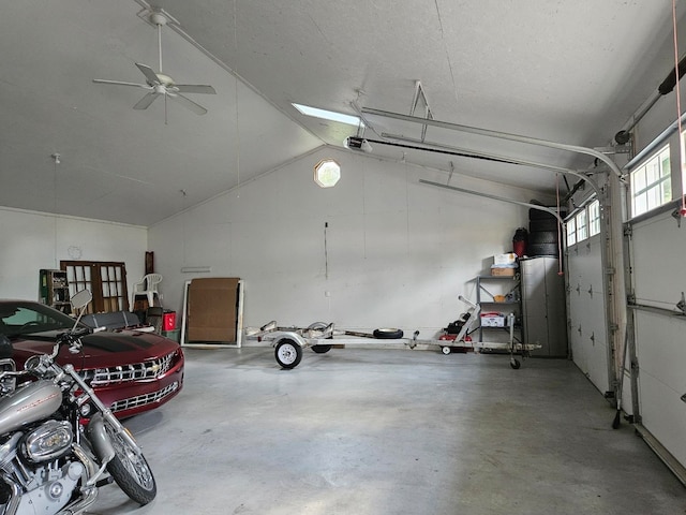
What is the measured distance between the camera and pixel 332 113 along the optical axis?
18.9 feet

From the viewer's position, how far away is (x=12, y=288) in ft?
21.7

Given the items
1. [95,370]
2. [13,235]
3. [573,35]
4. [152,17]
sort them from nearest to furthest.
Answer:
[573,35] → [95,370] → [152,17] → [13,235]

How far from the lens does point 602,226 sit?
385 centimetres

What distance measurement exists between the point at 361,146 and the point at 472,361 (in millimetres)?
3804

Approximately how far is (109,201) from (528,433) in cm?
786

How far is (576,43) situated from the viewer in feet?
7.86

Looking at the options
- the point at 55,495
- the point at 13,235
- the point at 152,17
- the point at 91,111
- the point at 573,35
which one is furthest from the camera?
the point at 13,235

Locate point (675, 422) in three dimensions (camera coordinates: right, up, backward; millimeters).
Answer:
(2171, -1073, -2518)

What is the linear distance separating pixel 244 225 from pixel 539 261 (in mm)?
5977

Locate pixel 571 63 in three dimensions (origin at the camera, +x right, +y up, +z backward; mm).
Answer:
(1546, 1307, -2607)

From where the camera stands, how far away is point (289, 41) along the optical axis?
3.66 metres

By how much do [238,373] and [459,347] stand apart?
3677mm

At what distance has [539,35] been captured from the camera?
2428mm

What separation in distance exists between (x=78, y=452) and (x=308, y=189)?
676cm

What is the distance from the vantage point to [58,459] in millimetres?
1896

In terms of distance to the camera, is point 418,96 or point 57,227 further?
point 57,227

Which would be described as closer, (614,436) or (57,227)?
(614,436)

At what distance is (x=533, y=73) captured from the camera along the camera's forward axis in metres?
2.86

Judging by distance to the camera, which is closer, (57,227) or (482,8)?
(482,8)

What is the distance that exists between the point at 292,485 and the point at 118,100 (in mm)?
4913

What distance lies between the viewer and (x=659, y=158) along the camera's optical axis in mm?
2793

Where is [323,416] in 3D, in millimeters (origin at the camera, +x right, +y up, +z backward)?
(-195, -1562, -3787)
